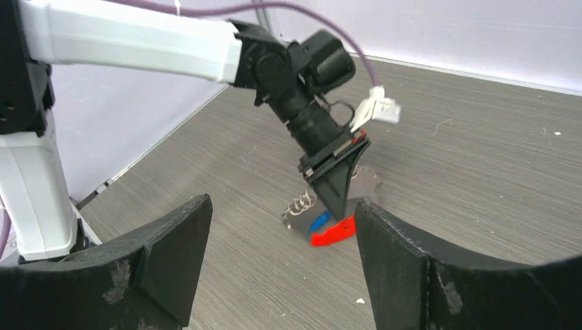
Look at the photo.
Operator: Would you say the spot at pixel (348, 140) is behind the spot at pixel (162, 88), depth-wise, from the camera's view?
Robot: No.
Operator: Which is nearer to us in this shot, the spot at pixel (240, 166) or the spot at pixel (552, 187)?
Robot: spot at pixel (552, 187)
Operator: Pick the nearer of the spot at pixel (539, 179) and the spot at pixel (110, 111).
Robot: spot at pixel (539, 179)
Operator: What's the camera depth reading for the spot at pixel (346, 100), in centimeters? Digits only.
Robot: 65.9
